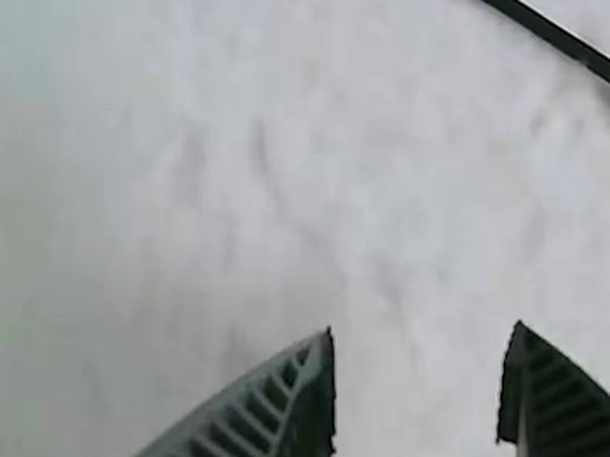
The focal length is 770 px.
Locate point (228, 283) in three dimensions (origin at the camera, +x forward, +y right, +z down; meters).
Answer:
(0.206, -0.020, 0.014)

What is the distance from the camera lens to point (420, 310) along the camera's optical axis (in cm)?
19.2

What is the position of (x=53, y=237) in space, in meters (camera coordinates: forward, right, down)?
(0.223, -0.069, 0.002)

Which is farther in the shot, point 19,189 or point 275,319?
point 19,189

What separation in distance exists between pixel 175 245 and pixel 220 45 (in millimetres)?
61

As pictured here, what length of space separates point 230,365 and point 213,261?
0.093 feet

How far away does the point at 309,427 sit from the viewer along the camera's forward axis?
0.369ft

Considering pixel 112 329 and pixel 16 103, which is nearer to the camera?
pixel 112 329

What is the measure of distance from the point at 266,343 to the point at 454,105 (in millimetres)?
81

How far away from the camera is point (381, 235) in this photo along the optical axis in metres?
0.200

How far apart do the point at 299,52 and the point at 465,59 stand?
4.8cm

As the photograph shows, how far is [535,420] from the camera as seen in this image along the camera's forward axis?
103 mm

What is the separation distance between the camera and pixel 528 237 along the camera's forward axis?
0.626 feet

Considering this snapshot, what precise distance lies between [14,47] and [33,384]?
0.104 m

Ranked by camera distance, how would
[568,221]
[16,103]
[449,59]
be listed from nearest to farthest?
[568,221] → [449,59] → [16,103]

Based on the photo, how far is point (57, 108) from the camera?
23.5 cm

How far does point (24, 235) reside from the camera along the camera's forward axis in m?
0.225

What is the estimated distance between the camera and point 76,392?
0.207 metres

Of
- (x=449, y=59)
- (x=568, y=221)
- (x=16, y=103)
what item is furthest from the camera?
(x=16, y=103)

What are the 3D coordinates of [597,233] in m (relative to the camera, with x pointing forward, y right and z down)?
(0.187, 0.073, 0.001)

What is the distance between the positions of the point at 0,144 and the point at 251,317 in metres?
0.095

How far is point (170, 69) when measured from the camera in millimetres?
230
